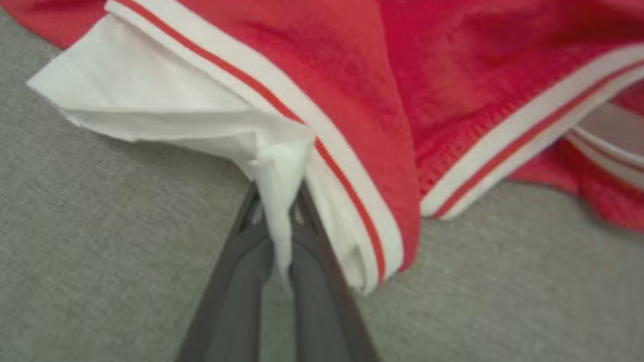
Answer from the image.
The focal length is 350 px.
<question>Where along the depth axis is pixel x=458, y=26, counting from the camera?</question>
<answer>The depth is 4.6 inches.</answer>
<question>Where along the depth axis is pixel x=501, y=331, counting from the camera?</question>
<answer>The depth is 4.8 inches.</answer>
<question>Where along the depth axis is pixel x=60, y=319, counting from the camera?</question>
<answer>The depth is 4.2 inches.</answer>
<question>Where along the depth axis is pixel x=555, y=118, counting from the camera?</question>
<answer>The depth is 4.7 inches.</answer>
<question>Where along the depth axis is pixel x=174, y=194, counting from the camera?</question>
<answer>The depth is 4.9 inches.</answer>
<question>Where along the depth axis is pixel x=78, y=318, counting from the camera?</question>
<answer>The depth is 4.2 inches.</answer>
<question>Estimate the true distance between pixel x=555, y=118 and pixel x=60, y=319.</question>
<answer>Approximately 7.0 inches.</answer>
